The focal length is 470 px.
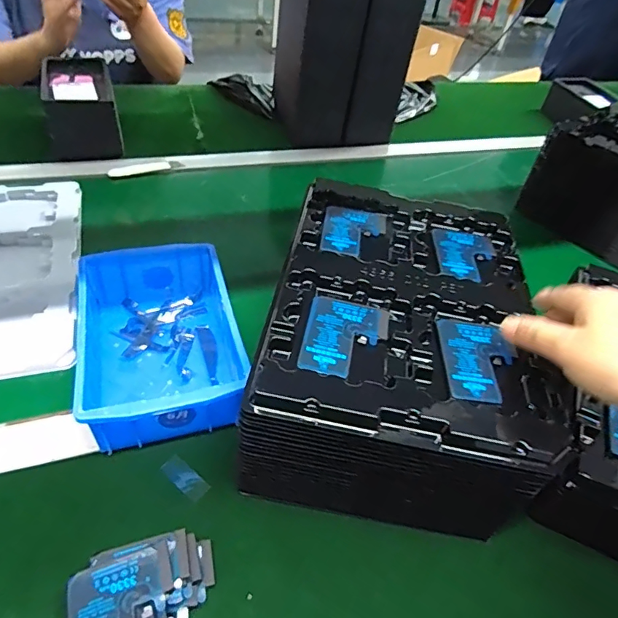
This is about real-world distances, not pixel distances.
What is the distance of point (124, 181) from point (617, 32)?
1.30m

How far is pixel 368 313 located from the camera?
0.36 m

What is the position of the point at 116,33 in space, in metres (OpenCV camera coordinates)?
(-0.415, -0.596, 1.010)

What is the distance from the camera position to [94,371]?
17.00 inches

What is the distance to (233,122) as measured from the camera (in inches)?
34.05

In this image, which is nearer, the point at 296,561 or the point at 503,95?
the point at 296,561

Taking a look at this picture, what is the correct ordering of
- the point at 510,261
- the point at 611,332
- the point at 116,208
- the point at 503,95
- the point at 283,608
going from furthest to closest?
the point at 503,95 > the point at 116,208 > the point at 510,261 > the point at 283,608 > the point at 611,332

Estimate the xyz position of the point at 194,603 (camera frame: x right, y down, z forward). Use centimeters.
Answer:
(-7.6, 19.4, 30.8)

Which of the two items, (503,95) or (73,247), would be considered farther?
(503,95)

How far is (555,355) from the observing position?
0.954 feet

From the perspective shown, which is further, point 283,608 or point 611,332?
point 283,608

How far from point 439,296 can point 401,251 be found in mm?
75

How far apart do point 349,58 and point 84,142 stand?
429 millimetres

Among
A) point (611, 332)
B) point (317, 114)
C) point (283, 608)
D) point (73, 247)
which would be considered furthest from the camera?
point (317, 114)

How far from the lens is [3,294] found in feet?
1.63

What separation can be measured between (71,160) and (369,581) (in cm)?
69.1

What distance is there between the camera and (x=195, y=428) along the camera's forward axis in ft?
1.30

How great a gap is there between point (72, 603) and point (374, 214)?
0.39 metres

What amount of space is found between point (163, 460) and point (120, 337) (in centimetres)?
14.4

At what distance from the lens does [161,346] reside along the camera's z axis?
462mm

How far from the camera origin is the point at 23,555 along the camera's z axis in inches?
12.82

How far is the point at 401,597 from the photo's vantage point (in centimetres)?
33.1

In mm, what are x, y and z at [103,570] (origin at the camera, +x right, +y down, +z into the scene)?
(-129, 164, 293)
